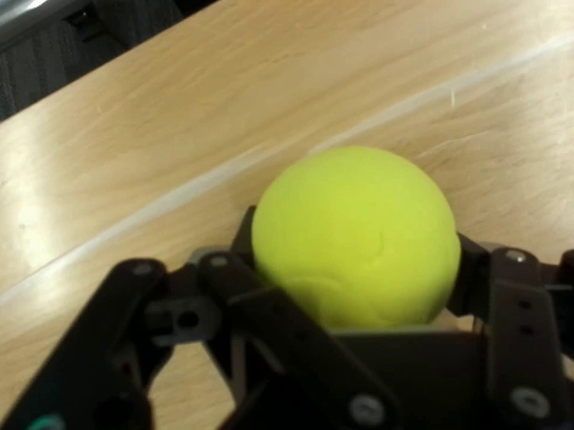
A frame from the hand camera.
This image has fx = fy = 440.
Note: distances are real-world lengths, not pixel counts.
What's the distance between the spot at (505,215) and the spot at (192,146)? Reply in plain English. Approximately 11.7 centimetres.
The spot at (452,342) and the spot at (231,131): which one is nearer to the camera? Reply in plain English. The spot at (452,342) sits closer.
I need to know: is the spot at (315,292) nearer the camera than the spot at (192,146) is? Yes
Tell me how far into the scene the spot at (505,215) sits, measured from the camera. Reply in plain English. Approximately 16.0 centimetres.
What's the camera's distance to the spot at (329,128)? Reply in plain English. The depth is 16.1 centimetres.
Give me the depth of the spot at (300,126). Reply in plain English. 16.1 centimetres or so.
